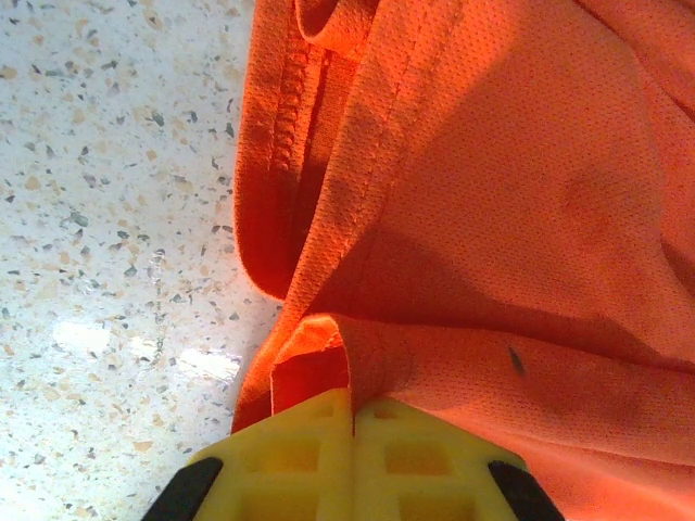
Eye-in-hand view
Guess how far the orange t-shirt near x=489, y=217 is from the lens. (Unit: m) About 0.114m.
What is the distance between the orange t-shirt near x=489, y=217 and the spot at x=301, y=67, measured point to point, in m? About 0.062m.
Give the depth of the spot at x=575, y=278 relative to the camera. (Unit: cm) About 12.5cm.
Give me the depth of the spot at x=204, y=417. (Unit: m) About 0.132m.
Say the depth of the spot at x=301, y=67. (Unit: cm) About 10.4cm.
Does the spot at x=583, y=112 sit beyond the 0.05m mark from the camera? Yes.
